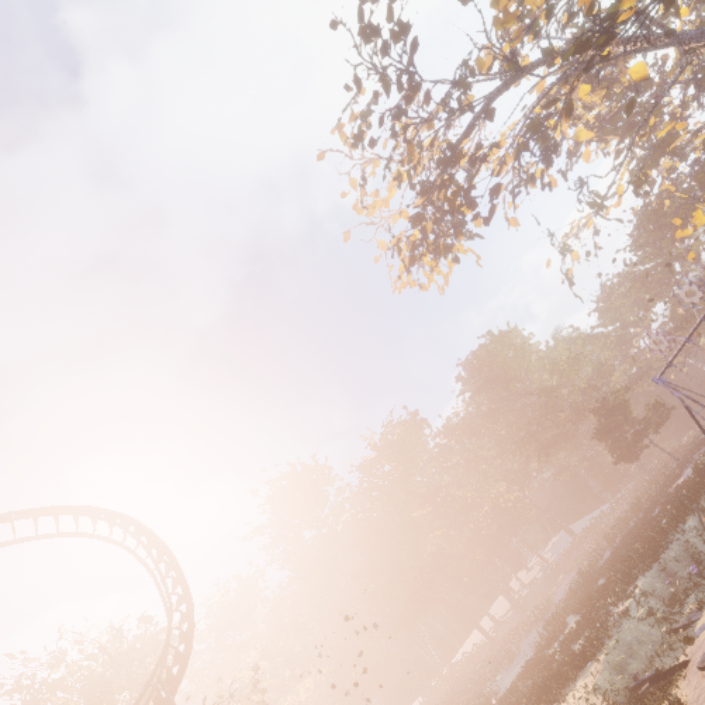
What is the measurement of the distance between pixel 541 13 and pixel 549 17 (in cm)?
505

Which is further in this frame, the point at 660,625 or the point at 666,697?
the point at 660,625

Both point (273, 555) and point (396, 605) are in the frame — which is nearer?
point (396, 605)

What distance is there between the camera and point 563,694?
17.7 m

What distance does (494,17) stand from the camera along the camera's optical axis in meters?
19.8

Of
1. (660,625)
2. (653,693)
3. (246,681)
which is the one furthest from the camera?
(246,681)

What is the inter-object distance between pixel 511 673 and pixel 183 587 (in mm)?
34944

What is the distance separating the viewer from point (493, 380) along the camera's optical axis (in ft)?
188

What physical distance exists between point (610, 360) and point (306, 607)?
182 ft

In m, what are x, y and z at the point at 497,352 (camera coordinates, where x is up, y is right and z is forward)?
(-0.24, 19.84, 60.30)

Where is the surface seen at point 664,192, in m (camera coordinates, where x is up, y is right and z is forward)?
(14.96, 29.62, 42.37)

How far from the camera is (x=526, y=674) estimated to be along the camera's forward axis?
29901mm

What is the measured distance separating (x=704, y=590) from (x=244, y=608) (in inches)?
2205

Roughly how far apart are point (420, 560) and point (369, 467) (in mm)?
18663

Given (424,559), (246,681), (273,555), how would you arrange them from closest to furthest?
(246,681), (424,559), (273,555)

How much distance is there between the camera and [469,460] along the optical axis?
6823 centimetres

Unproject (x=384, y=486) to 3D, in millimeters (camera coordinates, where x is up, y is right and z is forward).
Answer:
(-21116, 5247, 68652)

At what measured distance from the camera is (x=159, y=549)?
2178 centimetres

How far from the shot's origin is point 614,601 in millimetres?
21434

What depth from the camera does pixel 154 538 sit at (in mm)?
22510

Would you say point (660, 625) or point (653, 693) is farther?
point (660, 625)

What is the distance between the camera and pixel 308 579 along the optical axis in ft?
188

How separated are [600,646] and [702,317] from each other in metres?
14.2
